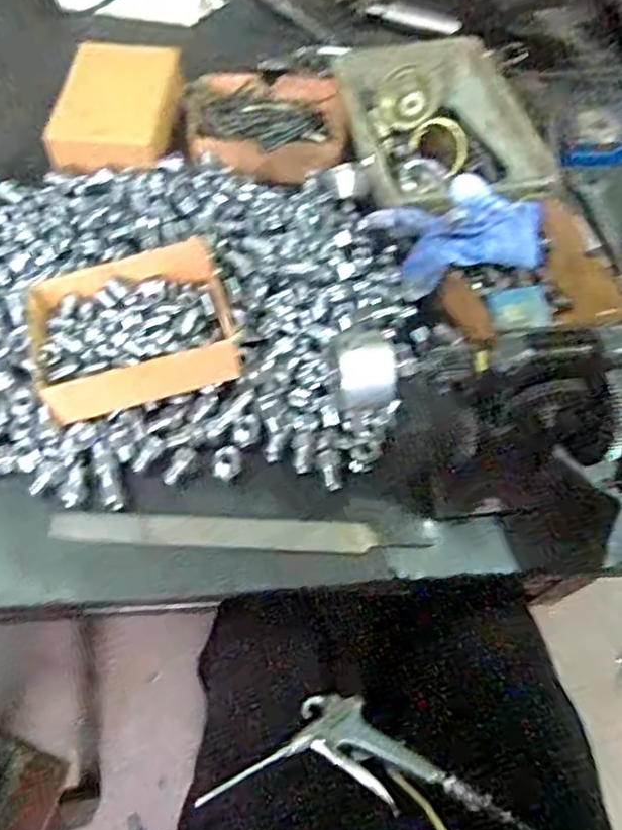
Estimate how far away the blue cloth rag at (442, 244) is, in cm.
57.6
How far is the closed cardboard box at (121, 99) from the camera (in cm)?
68.1
